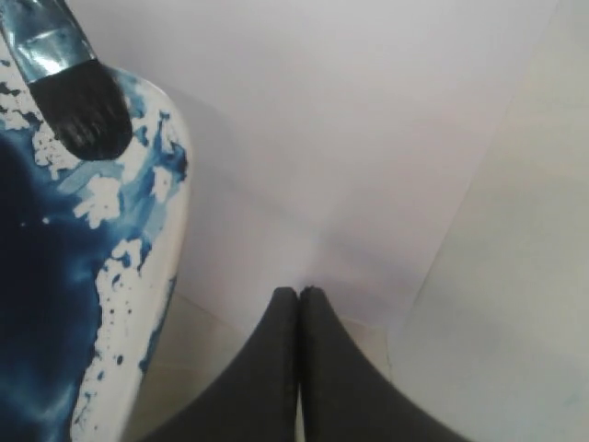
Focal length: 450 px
Prompt: which direction should the robot hand go, and how much, to face the brush handle straight on
Give it in centimeters. Reply in plain English.
Response: Aiming the tool tip at the brush handle without moving forward requires 6.0 cm to the left and 6.9 cm up.

Prompt: From the tips of the fingers, how far forward along the approach axis is the brush handle, in centimeters? Reply in plain English.
Response: Ignoring sideways offset, the brush handle is ahead of the fingertips along the gripper's axis by 1.4 cm.

